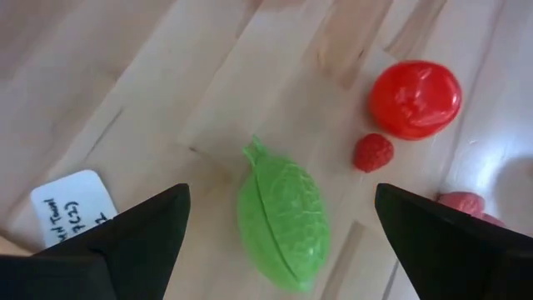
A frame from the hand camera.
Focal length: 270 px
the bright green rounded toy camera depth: 12.7 cm
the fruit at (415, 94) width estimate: 5.5 cm
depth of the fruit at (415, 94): 16.8 cm
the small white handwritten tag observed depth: 14.5 cm
